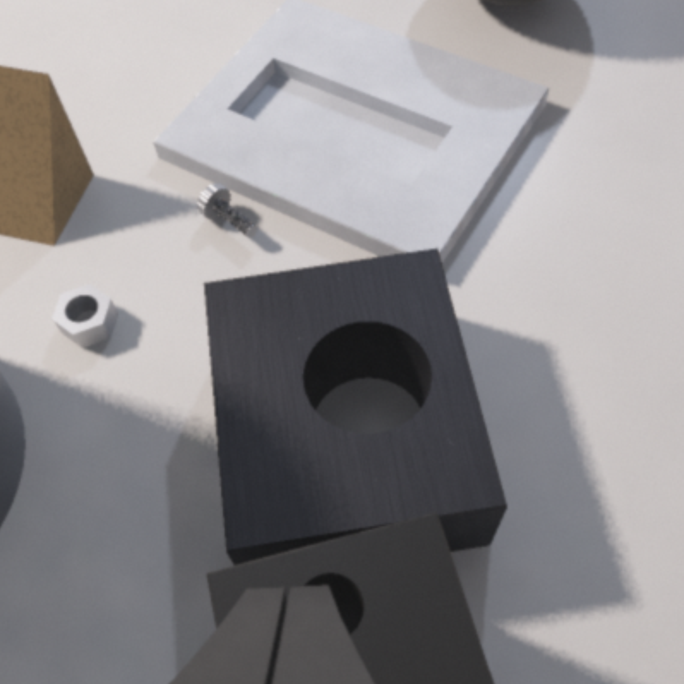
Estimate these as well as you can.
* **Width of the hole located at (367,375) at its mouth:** 3 centimetres
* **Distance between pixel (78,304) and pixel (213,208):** 5 centimetres
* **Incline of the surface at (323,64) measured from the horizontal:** 0 degrees
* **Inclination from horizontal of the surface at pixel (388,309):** 0 degrees
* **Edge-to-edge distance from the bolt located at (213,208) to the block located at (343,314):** 3 centimetres
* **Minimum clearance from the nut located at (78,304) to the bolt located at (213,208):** 4 centimetres
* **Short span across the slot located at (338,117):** 3 centimetres
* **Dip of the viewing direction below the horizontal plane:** 58 degrees
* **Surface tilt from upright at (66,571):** 90 degrees
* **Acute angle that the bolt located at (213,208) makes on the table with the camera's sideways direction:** 45 degrees
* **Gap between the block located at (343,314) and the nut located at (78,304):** 4 centimetres
